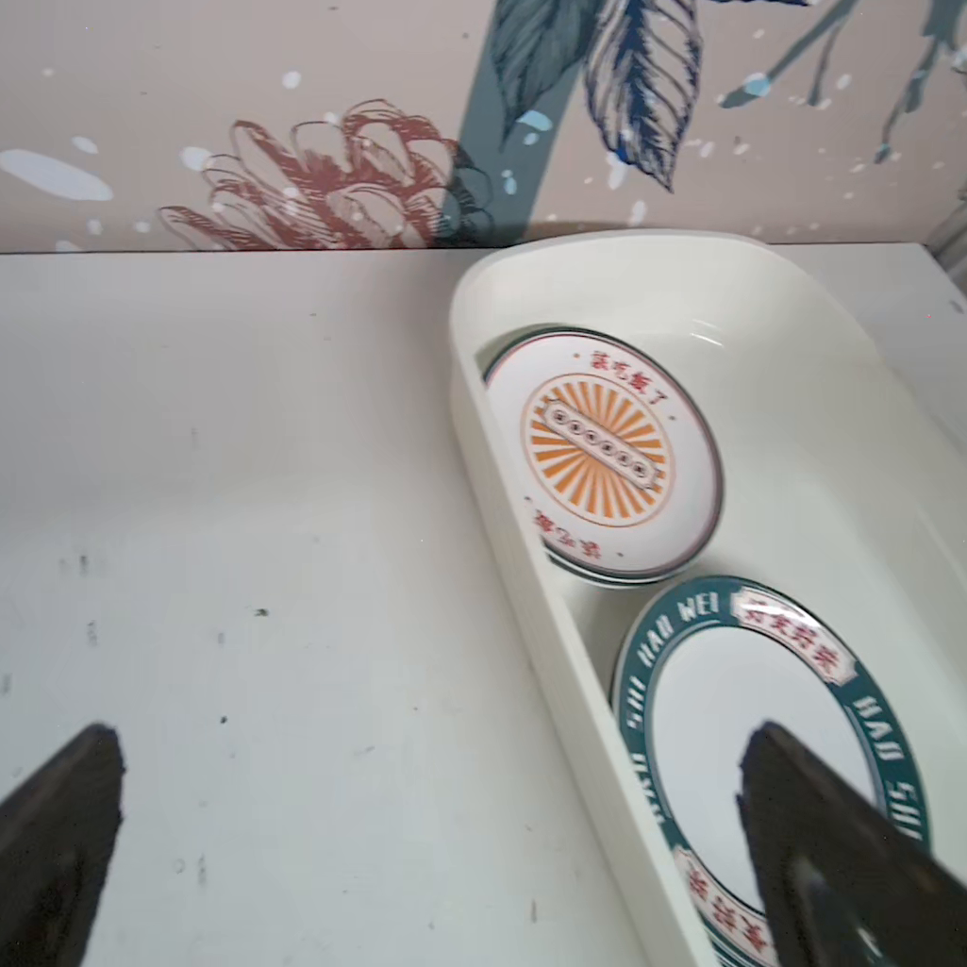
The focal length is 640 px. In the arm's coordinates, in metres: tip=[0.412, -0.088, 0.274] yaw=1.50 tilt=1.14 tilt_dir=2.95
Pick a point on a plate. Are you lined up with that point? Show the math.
Plate: at (731, 658)
Going straight down, the gripper lands at: (294, 860)
Error right in the image ≈ 0.248 m
Error up in the image ≈ 0.095 m
Image right, in the arm's axes = (cos(yaw), sin(yaw)) = (cos(1.50), sin(1.50)) = (0.071, 0.997)
Image up, in the arm's axes = (-sin(yaw), cos(yaw)) = (-0.997, 0.071)
Move = error right * image right + error up * image up = 0.248 * (0.071, 0.997) + 0.095 * (-0.997, 0.071) = (-0.077, 0.254) m
New position = tip + move = (0.412, -0.088) + (-0.077, 0.254) = (0.335, 0.166) m
Distance to move = sqrt((-0.077)^2 + 0.254^2) = 0.265 m
Lined up (within 0.02 m)? 0.265 >= 0.02, so no
